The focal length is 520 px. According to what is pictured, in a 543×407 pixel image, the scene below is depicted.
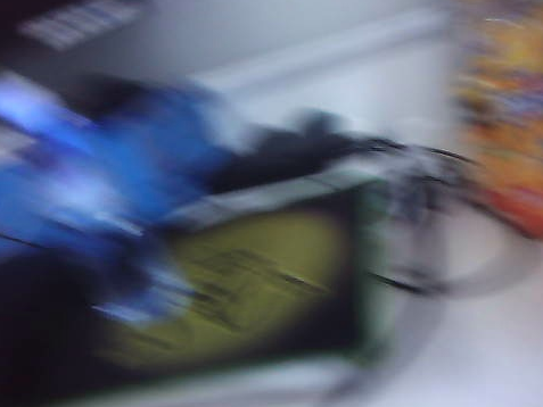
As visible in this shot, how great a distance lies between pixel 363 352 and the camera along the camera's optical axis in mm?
295

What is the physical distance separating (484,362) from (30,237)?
529 millimetres

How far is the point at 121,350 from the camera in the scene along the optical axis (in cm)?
39.2

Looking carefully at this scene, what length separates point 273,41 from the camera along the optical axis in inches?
27.20

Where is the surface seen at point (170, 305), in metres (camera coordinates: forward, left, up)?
(0.423, 0.082, -0.083)

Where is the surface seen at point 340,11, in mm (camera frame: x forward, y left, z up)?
(662, -88, 242)

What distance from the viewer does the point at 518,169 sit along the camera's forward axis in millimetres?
411

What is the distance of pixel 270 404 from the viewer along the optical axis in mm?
364

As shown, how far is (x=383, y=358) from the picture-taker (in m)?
0.364

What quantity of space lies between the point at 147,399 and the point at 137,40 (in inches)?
19.94

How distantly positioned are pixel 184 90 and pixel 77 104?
0.148 m

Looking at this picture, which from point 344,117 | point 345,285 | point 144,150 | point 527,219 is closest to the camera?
point 345,285

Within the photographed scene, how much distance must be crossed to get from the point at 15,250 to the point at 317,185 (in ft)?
1.161

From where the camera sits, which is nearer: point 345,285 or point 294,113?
point 345,285

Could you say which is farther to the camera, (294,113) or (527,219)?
(294,113)

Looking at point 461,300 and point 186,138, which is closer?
point 461,300

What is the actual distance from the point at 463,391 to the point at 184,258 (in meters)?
0.277

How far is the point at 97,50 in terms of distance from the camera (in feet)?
2.319

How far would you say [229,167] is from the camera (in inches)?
23.16

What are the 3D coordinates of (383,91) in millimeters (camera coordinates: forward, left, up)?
(683, -148, 148)

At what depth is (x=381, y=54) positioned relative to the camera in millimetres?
665

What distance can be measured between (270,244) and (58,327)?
0.628 feet

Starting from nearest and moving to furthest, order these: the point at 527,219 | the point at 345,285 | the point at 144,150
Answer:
the point at 345,285
the point at 527,219
the point at 144,150
